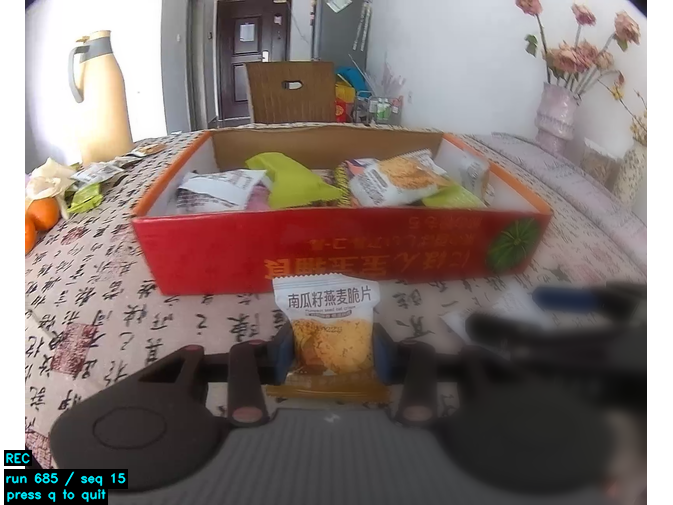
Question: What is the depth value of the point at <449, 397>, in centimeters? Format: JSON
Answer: {"answer_cm": 14.6}

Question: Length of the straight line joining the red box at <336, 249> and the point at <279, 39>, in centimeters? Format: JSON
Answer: {"answer_cm": 479.8}

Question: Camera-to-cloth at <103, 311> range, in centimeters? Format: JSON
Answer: {"answer_cm": 17.5}

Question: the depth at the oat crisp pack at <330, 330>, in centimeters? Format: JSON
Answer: {"answer_cm": 13.5}

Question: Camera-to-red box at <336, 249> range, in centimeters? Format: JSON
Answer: {"answer_cm": 18.6}

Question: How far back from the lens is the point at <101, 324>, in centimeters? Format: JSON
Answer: {"answer_cm": 16.4}

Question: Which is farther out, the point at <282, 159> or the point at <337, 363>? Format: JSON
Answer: {"answer": "point at <282, 159>"}

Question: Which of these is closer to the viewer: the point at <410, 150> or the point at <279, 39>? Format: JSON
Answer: {"answer": "point at <410, 150>"}

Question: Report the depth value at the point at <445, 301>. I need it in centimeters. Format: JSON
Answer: {"answer_cm": 20.8}

